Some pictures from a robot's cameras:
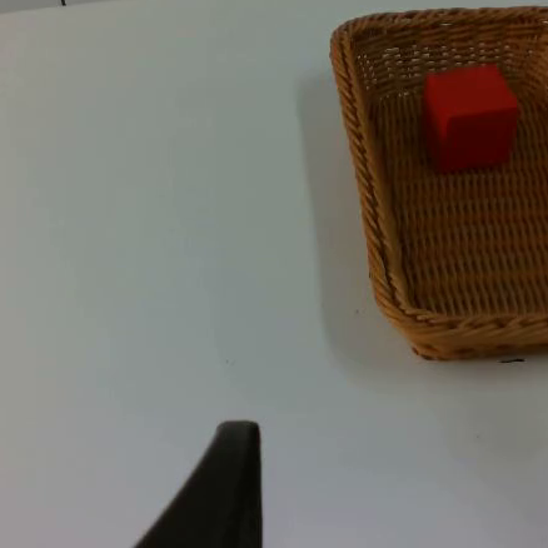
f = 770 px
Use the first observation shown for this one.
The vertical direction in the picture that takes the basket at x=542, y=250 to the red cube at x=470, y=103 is up.
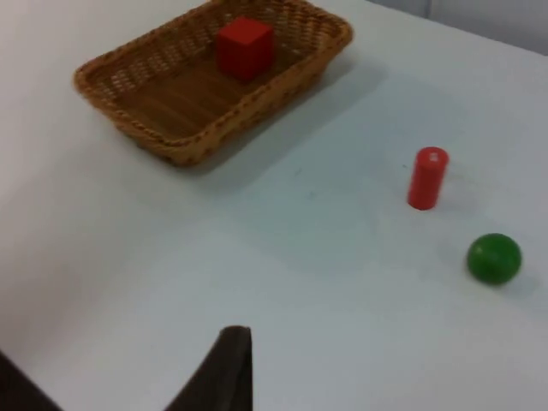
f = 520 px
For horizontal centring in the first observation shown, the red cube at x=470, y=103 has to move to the left.
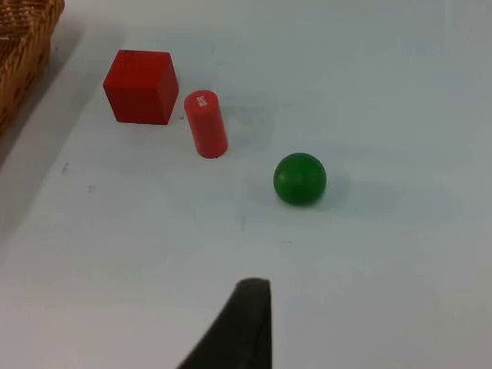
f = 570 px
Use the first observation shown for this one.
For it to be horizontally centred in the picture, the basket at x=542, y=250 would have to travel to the left.
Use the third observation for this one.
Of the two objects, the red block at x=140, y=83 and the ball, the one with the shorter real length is the ball.
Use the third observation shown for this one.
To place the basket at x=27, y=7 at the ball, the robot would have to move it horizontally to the right in the image.
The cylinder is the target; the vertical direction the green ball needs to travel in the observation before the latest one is up.
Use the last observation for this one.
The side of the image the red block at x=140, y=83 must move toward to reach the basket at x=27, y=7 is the left.
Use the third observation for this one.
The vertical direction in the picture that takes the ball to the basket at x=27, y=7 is up.
